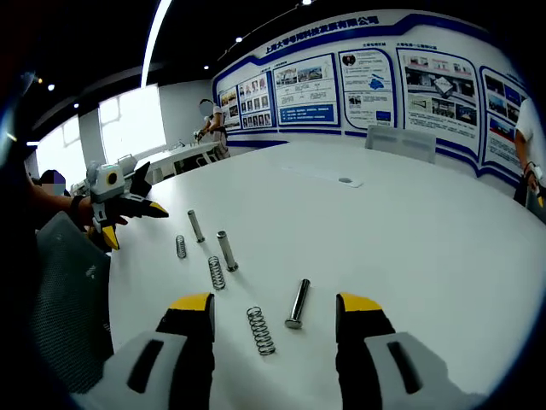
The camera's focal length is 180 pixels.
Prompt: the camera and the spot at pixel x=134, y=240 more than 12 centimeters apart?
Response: yes

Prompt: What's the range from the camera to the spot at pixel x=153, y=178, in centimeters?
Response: 174.2 centimeters

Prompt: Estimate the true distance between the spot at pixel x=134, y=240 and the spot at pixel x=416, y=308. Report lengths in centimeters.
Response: 50.6 centimeters

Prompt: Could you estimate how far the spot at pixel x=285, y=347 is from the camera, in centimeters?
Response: 13.1 centimeters

